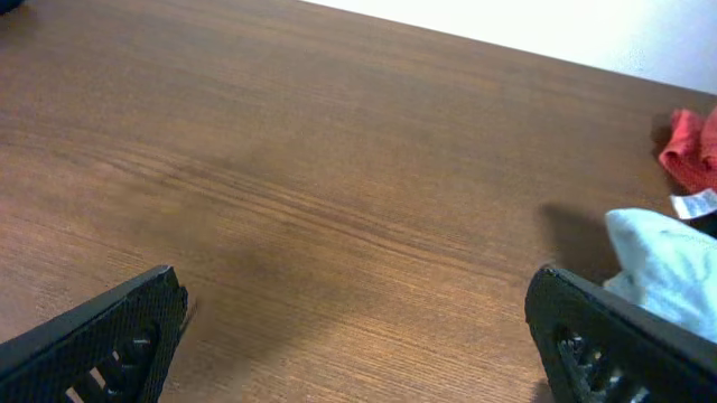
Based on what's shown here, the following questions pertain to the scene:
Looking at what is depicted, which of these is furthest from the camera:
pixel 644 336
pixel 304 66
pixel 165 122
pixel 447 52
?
pixel 447 52

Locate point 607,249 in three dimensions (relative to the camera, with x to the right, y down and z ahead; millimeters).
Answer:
(234, 45, 335)

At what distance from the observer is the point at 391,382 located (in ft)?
0.797

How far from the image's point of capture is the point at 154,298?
87 mm

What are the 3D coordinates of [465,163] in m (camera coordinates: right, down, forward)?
(0.117, -0.038, 0.387)

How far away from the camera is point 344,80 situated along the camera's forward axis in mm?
463

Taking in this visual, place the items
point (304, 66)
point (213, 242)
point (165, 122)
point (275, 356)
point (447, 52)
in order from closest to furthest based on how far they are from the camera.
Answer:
point (275, 356), point (213, 242), point (165, 122), point (304, 66), point (447, 52)

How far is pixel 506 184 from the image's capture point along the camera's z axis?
0.374 meters

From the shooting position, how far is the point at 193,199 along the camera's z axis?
0.321m

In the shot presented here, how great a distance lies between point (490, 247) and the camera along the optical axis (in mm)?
321

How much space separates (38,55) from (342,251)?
44.3 cm

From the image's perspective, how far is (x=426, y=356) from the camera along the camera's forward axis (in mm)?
256

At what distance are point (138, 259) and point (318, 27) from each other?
41.9 cm

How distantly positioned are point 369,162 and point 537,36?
0.380 metres

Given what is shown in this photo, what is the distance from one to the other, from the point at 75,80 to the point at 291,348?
15.58 inches

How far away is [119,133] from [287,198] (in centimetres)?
18.9

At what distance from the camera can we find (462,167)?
0.384m

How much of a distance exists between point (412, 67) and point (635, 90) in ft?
1.092

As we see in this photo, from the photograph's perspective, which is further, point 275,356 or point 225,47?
point 225,47

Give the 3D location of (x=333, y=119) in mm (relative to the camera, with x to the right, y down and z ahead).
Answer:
(-25, -92, 412)

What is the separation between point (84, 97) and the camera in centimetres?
39.0

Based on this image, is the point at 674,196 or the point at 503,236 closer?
the point at 503,236

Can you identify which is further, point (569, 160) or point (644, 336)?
point (569, 160)
